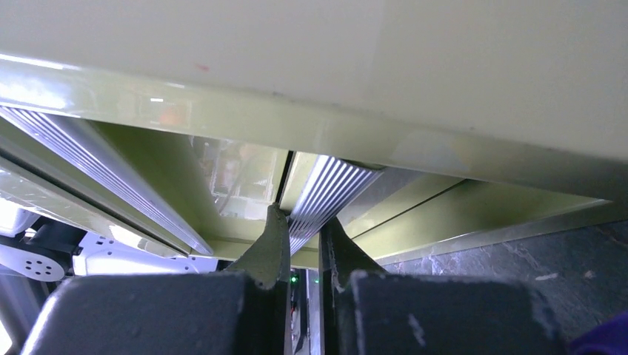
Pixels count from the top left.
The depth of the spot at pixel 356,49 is 5 centimeters.
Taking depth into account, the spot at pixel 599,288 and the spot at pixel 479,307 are 8 centimeters apart.
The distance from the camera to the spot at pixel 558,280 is 9 centimeters.
